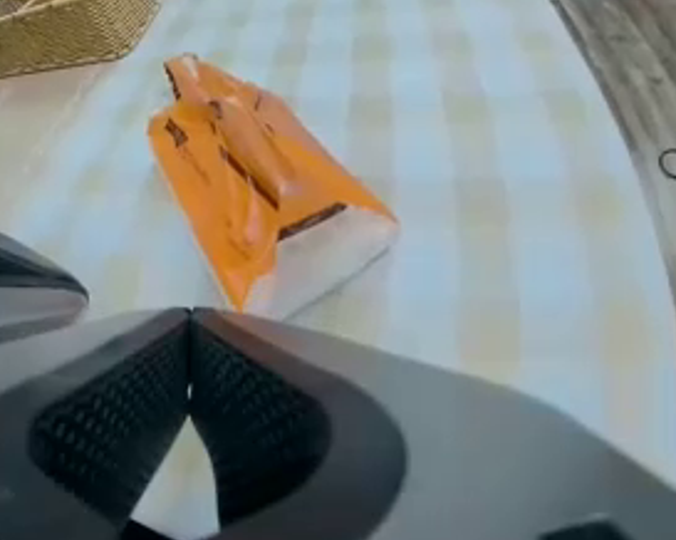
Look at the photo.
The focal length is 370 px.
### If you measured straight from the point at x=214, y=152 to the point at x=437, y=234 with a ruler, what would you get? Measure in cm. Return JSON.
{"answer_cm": 12.8}

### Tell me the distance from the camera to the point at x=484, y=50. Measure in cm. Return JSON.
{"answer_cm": 26.8}

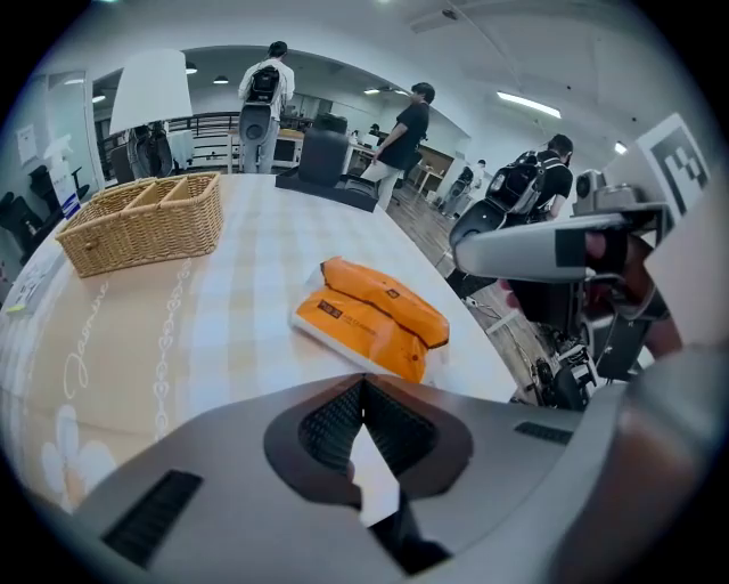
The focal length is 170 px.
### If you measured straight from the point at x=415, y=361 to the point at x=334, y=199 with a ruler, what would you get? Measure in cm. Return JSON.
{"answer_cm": 46.6}

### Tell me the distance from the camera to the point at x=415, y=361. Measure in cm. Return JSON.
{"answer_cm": 16.7}

